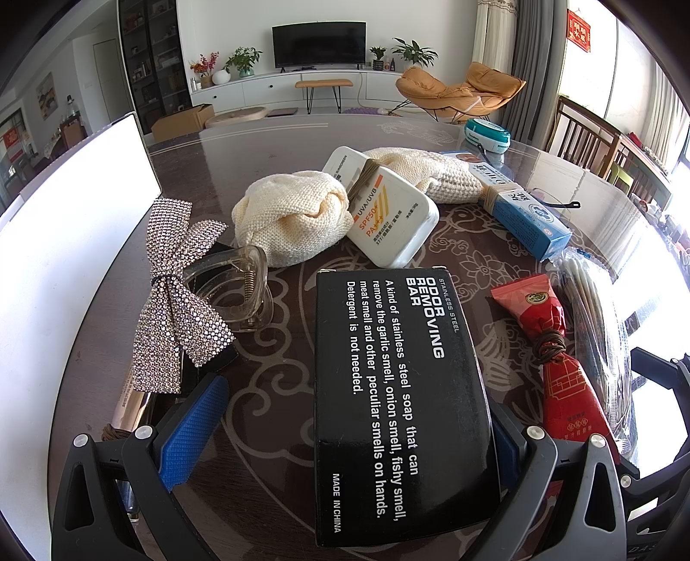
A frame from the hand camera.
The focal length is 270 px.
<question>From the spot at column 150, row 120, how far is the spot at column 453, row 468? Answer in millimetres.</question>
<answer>3686 mm</answer>
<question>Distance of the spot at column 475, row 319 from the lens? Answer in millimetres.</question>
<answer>134 mm</answer>
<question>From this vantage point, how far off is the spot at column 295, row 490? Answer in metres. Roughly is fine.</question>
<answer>0.09 m</answer>
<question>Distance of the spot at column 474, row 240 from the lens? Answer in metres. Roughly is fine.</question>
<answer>0.17 m</answer>
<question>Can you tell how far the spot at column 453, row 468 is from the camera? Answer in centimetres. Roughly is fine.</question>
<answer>6 cm</answer>
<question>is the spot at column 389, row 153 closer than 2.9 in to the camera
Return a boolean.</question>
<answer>False</answer>
